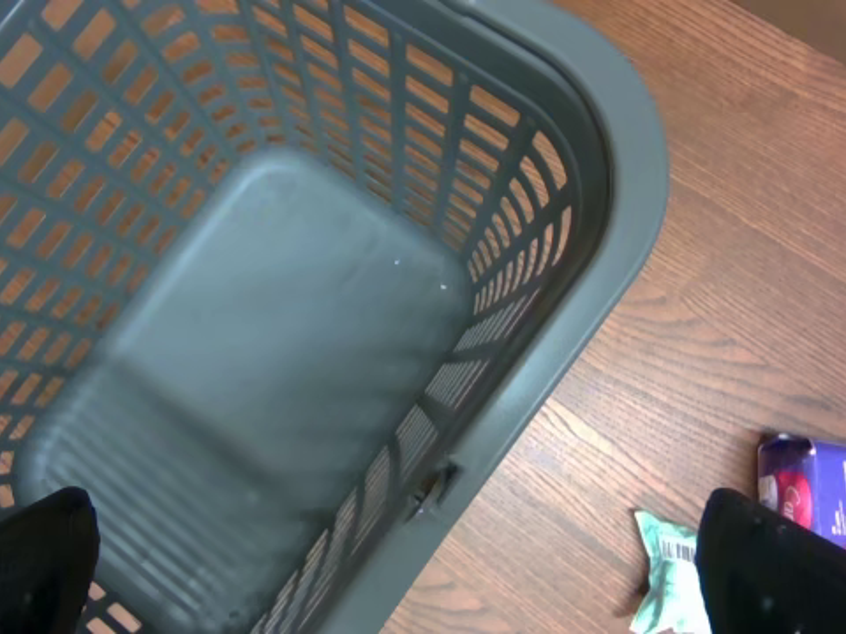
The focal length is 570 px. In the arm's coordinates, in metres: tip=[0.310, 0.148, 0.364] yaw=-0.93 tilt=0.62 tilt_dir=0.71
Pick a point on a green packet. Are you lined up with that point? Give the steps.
Green packet: pixel (672, 548)
Where the gripper would land if lowered vertically: (405, 434)
Offset right in the picture ≈ 0.046 m
Offset up in the picture ≈ -0.003 m
Picture right, in the arm's axes = (cos(yaw), sin(yaw)) = (cos(-0.93), sin(-0.93)) = (0.598, -0.802)
Picture up, in the arm's axes = (-sin(yaw), cos(yaw)) = (0.802, 0.598)
Move = offset right × picture right + offset up × picture up = 0.046 × (0.598, -0.802) + (-0.003) × (0.802, 0.598) = (0.025, -0.039) m
Goal = tip + move = (0.310, 0.148) + (0.025, -0.039) = (0.335, 0.109) m
Length of the move = √(0.025² + (-0.039)²) = 0.046 m
Lined up (within 0.02 m)? 0.046 ≥ 0.02, so no
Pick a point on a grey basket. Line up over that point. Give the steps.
Grey basket: pixel (272, 367)
Where the gripper would land if lowered vertically: (405, 434)
Offset right in the picture ≈ -0.107 m
Offset up in the picture ≈ 0.051 m
Picture right, in the arm's axes = (cos(yaw), sin(yaw)) = (cos(-0.93), sin(-0.93)) = (0.598, -0.802)
Picture up, in the arm's axes = (-sin(yaw), cos(yaw)) = (0.802, 0.598)
Move = offset right × picture right + offset up × picture up = -0.107 × (0.598, -0.802) + 0.051 × (0.802, 0.598) = (-0.023, 0.116) m
Goal = tip + move = (0.310, 0.148) + (-0.023, 0.116) = (0.287, 0.264) m
Length of the move = √((-0.023)² + 0.116²) = 0.118 m
Lined up to begin with (within 0.02 m)? 0.118 ≥ 0.02, so no
